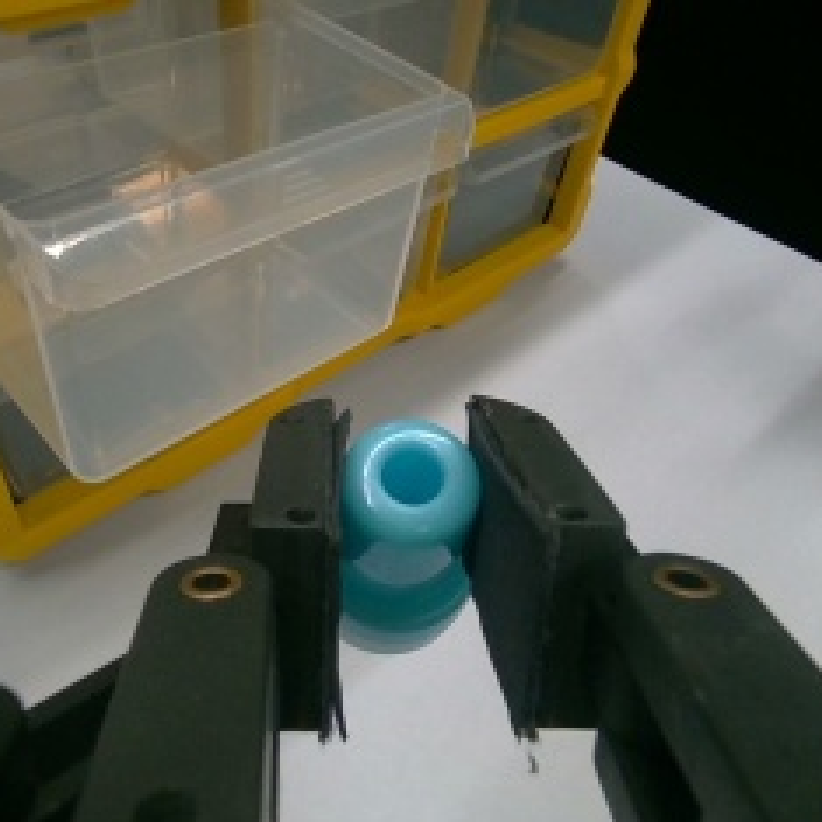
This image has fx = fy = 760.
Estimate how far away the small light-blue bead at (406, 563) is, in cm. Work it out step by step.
Physical size ~ 2.9 cm
Opposite edges: (403, 649), (413, 422)
Apparent size = sqrt((413 - 403)**2 + (649 - 422)**2) = 227 px
Distance from the camera = focal length * physical size / apparent size = 760 * 2.9 / 227 = 9.7 cm
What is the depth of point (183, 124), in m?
0.22
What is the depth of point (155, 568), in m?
0.31
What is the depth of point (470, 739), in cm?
27.3
